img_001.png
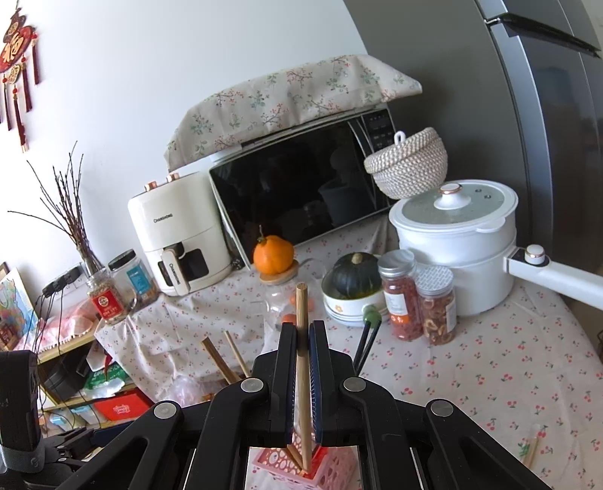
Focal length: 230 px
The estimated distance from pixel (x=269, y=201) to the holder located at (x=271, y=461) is 20.2 inches.
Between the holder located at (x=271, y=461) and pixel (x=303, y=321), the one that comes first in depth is pixel (x=303, y=321).
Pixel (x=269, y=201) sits 24.4 inches from the camera.
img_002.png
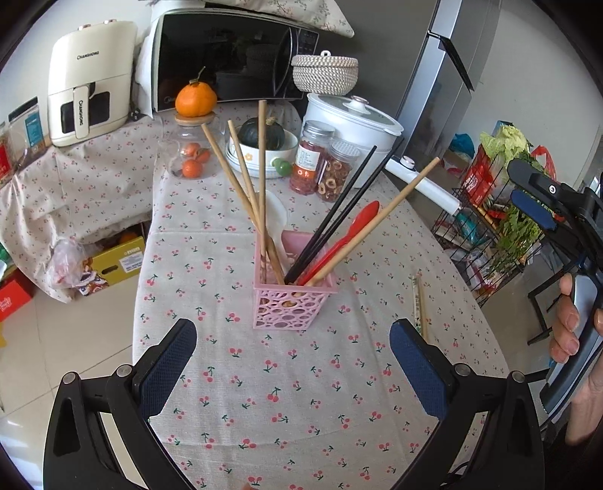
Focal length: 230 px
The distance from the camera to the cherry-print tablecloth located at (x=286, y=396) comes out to 8.8 inches.
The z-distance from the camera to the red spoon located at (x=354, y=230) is 8.1 inches.
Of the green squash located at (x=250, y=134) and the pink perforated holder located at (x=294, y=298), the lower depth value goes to the pink perforated holder.
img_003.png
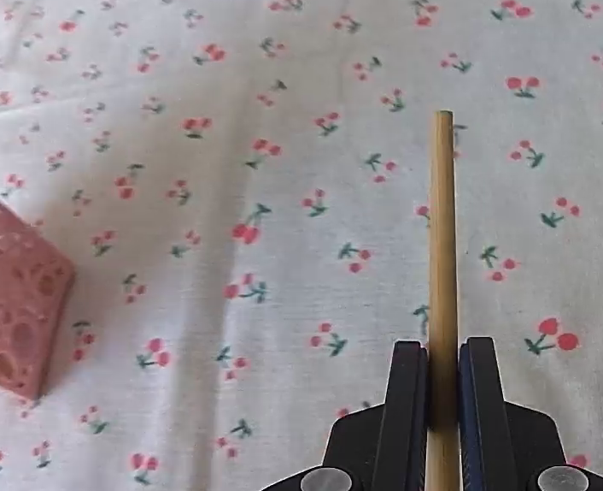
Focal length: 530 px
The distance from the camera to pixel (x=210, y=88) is 12.0 inches.
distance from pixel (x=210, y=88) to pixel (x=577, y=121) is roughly 6.8 inches
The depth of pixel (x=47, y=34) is 14.9 inches.
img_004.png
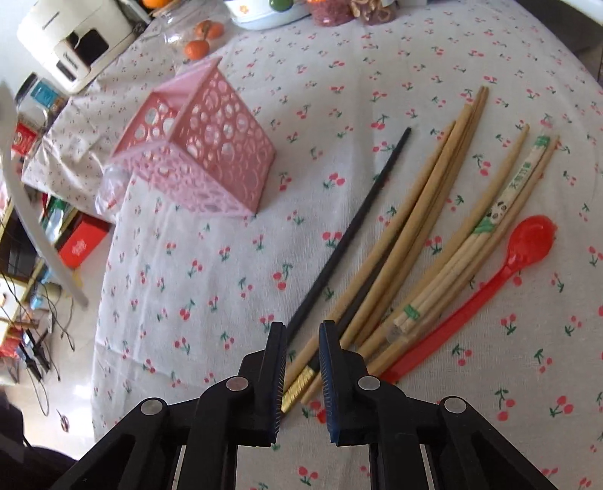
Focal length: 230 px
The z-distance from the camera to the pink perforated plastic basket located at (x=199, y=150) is 5.9 inches.
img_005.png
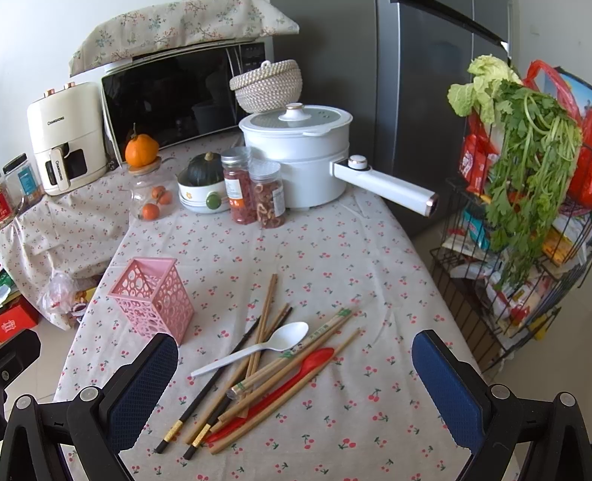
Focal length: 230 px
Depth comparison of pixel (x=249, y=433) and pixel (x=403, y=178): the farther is pixel (x=403, y=178).
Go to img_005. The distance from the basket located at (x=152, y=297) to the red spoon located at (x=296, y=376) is 7.6 inches.
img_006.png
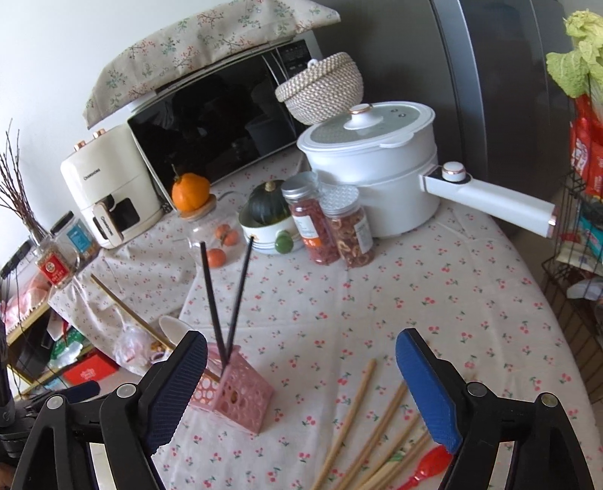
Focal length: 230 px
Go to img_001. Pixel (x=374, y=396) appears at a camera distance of 2.8 inches.
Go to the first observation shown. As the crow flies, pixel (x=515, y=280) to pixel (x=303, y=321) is 20.6 inches.
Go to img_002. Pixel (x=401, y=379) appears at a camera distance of 10.0 inches.
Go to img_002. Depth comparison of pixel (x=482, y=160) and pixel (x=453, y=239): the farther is pixel (x=453, y=239).
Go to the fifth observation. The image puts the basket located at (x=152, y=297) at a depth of 11.2 inches.
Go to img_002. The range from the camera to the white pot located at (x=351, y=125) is 15.5 inches.
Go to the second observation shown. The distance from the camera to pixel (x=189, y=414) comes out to 7.2 inches.
